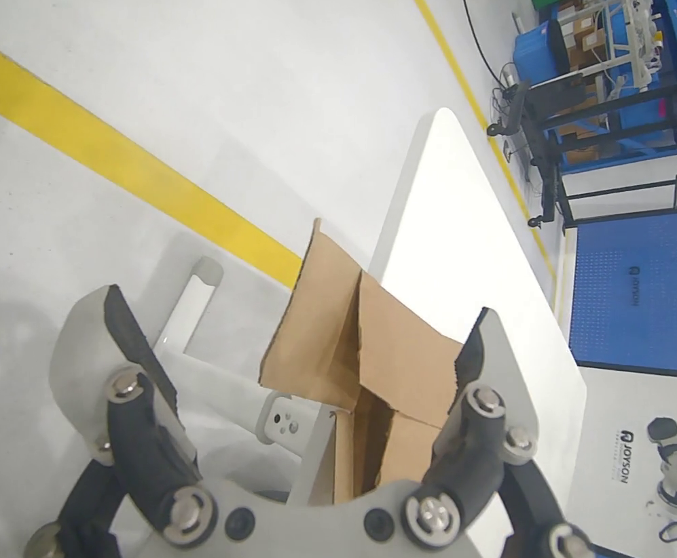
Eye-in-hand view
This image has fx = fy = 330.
Prompt: how far away is the spot at column 606, row 170 from the camera in this shot
Roughly is fine.
Response: 117 inches.

Prompt: how far away is the spot at column 373, row 74 from the camera in this shot
Roughly is fine.
Response: 49 inches.

Prompt: how far away is the spot at column 281, row 24 from the camera in this shot
Roughly is fine.
Response: 37 inches.

Prompt: how far away is the spot at column 529, row 59 from the camera in this shot
Roughly is fine.
Response: 98 inches.

Prompt: how far away is the spot at column 104, row 504 from the camera in this shot
Roughly is fine.
Response: 3 inches.

Prompt: how far away is the spot at column 107, row 441 from the camera in this shot
Roughly is fine.
Response: 3 inches.

Prompt: What is the direct line distance between the spot at column 606, row 170 and the spot at column 107, row 441? Roughly is fine.
Response: 154 inches.

Prompt: Does the spot at column 160, row 457 lie beyond 1 inch of the camera? Write 1 for yes and 0 for no.
Response: 1

